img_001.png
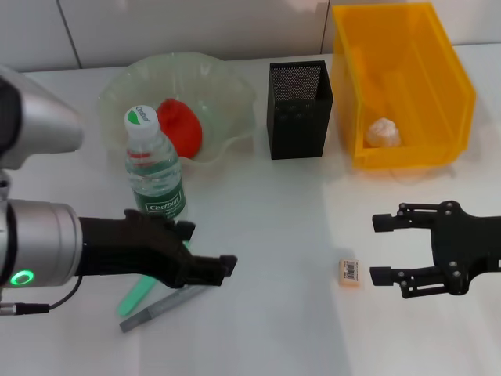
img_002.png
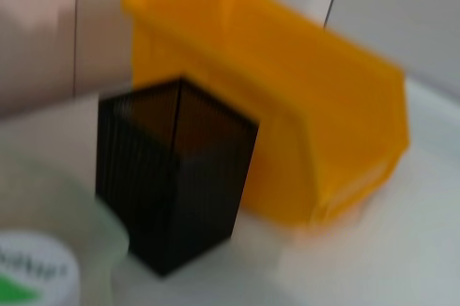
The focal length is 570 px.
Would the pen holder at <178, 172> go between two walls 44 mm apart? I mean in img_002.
no
